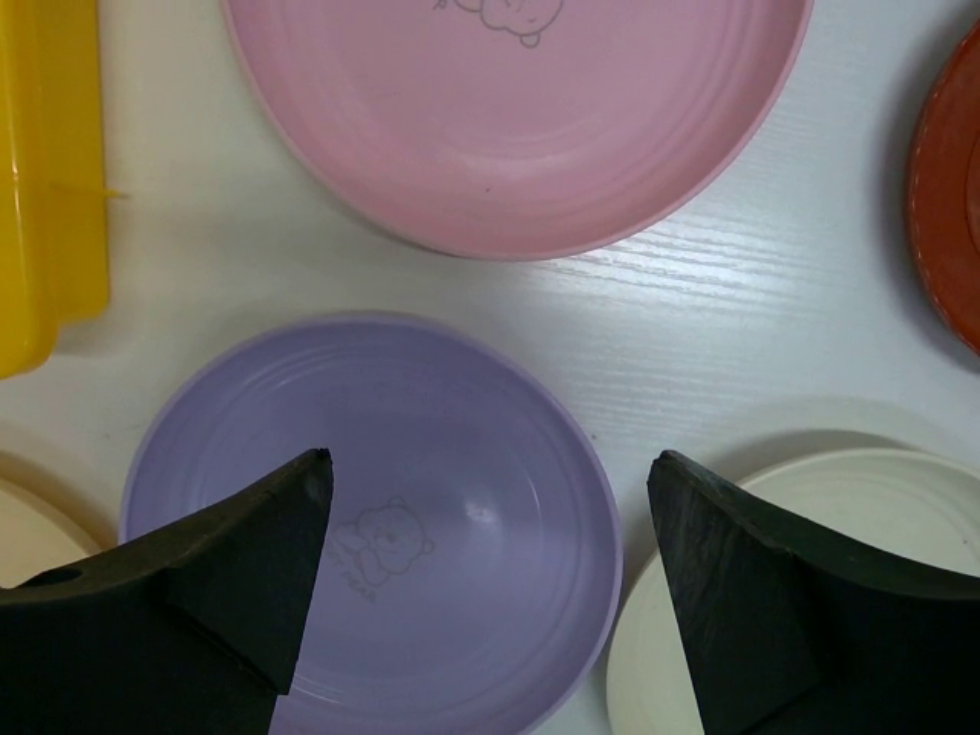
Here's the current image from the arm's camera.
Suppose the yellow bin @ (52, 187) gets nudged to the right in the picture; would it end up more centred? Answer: yes
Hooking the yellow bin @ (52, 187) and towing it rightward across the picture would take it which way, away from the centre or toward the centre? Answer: toward the centre
